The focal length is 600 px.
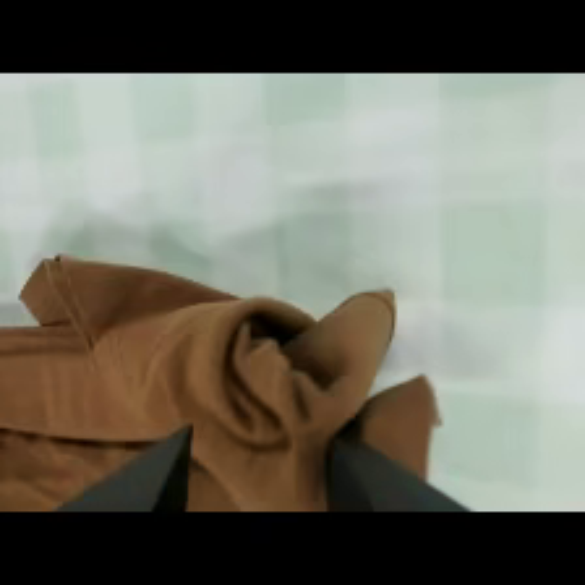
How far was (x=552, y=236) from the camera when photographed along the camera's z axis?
22.4 centimetres

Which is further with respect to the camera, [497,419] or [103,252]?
[103,252]

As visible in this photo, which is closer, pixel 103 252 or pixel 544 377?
pixel 544 377

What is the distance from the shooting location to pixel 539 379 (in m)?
0.242

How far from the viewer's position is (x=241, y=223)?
0.290m

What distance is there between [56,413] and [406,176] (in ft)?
0.711

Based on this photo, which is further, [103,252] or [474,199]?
[103,252]

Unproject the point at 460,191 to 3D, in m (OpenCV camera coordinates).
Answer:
(0.081, -0.052, 0.236)

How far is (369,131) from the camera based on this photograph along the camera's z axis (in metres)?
0.248

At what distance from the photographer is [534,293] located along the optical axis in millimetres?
233

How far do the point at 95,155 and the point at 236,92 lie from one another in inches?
3.78

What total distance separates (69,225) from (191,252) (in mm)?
88

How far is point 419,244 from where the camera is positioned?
250 mm

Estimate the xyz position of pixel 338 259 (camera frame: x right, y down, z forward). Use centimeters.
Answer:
(3.8, -2.9, 27.1)

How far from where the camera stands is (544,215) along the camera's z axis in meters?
0.223

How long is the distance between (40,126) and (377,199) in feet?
0.671

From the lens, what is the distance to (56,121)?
335 millimetres

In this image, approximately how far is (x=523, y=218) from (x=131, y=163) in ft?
0.637

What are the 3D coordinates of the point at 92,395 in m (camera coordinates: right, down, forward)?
(-0.084, 0.037, 0.310)

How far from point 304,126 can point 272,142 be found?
0.017 meters

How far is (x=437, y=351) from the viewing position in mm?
260
